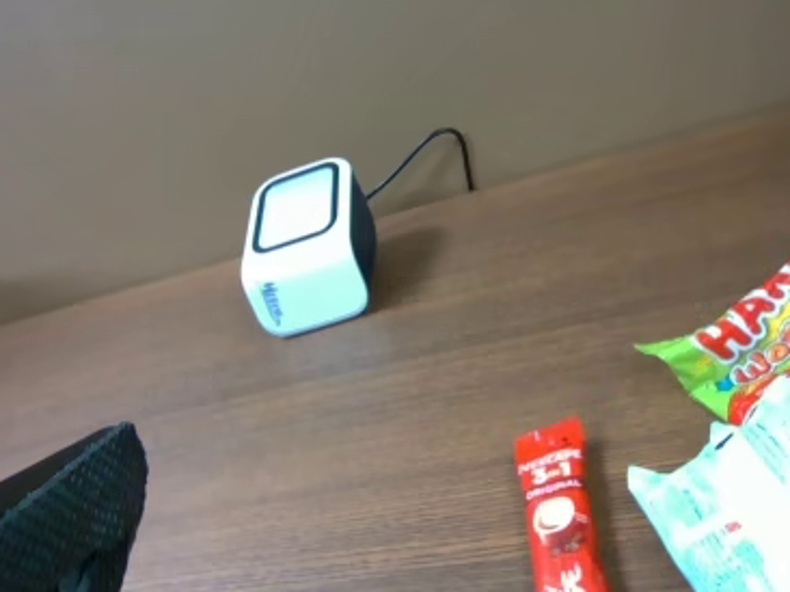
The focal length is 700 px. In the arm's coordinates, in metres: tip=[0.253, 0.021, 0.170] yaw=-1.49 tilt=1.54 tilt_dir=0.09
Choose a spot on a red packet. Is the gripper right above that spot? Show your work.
Red packet: at (553, 446)
Spot straight below the gripper: below the image
Offset right in the image ≈ -0.026 m
Offset up in the image ≈ 0.175 m
Image right, in the arm's axes = (cos(yaw), sin(yaw)) = (cos(-1.49), sin(-1.49)) = (0.081, -0.997)
Image up, in the arm's axes = (-sin(yaw), cos(yaw)) = (0.997, 0.081)
Move = offset right * image right + offset up * image up = -0.026 * (0.081, -0.997) + 0.175 * (0.997, 0.081) = (0.172, 0.040) m
New position = tip + move = (0.253, 0.021) + (0.172, 0.040) = (0.425, 0.061) m
Distance to move = sqrt(0.172^2 + 0.040^2) = 0.177 m
Lined up (within 0.02 m)? 0.177 >= 0.02, so no
